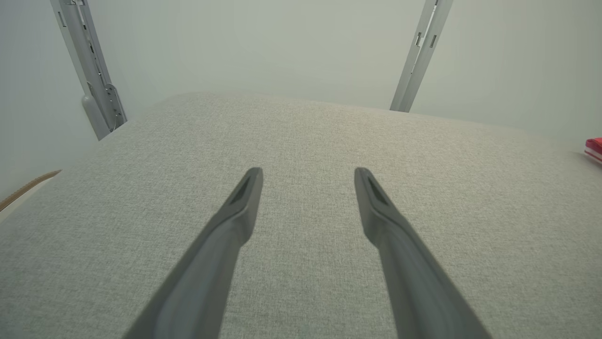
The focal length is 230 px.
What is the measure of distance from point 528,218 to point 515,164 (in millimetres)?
128

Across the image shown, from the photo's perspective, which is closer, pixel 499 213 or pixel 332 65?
pixel 499 213

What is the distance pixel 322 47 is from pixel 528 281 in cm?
69.4

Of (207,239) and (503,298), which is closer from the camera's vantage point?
(207,239)

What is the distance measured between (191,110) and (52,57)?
1.564 feet

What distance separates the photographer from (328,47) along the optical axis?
0.695 meters

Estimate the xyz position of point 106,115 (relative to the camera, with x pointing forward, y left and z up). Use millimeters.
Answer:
(777, 675, 163)

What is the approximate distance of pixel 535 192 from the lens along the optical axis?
29.1cm

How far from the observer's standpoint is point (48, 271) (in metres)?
0.168

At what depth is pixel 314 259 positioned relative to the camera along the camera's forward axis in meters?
0.196

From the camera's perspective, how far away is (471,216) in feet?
0.803

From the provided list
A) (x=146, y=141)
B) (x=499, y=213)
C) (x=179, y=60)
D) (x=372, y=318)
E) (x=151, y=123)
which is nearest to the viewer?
(x=372, y=318)

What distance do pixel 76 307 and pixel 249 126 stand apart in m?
0.268

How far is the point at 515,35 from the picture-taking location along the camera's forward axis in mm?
656

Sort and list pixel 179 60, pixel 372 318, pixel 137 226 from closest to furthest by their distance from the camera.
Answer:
1. pixel 372 318
2. pixel 137 226
3. pixel 179 60

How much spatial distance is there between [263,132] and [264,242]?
0.598 ft

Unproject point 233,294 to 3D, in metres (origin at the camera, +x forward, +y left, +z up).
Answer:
(0.170, 0.050, -0.100)

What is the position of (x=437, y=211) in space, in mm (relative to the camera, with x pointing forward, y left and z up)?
(246, -149, -54)

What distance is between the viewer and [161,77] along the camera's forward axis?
0.757m

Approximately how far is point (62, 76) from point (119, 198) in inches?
24.14

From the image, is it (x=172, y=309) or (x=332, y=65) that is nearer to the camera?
(x=172, y=309)

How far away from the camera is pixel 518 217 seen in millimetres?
251

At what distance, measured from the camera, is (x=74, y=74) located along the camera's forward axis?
23.68 inches
